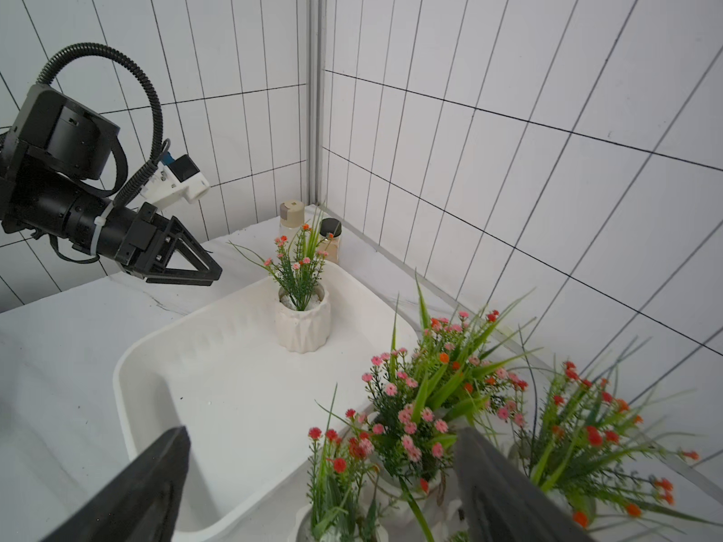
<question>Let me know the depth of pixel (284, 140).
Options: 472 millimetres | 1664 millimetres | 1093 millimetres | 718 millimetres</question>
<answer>718 millimetres</answer>
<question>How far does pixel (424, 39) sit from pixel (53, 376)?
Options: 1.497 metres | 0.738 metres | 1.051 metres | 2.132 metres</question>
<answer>0.738 metres</answer>
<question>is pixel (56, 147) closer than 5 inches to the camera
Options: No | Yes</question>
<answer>No</answer>
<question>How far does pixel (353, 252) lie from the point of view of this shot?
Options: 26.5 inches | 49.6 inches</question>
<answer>26.5 inches</answer>
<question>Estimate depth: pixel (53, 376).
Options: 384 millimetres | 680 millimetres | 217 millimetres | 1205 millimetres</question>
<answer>384 millimetres</answer>
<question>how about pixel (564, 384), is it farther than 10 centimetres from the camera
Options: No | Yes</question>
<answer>Yes</answer>
